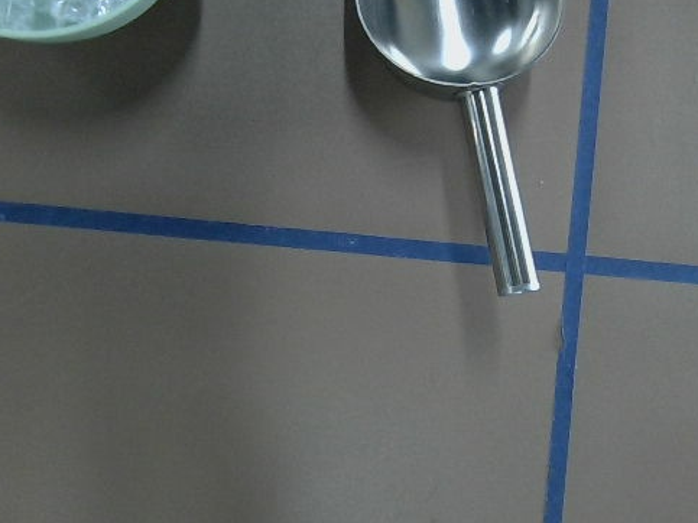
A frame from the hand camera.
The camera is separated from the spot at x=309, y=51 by 33.7 cm.
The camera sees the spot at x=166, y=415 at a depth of 33.9 cm.
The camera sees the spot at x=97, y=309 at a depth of 33.6 cm.
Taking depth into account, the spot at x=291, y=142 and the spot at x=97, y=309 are 12.5 cm apart.
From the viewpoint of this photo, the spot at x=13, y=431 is 33.6 cm away.
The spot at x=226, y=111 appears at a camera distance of 33.6 cm.
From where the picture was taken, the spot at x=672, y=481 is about 35.1 cm away.
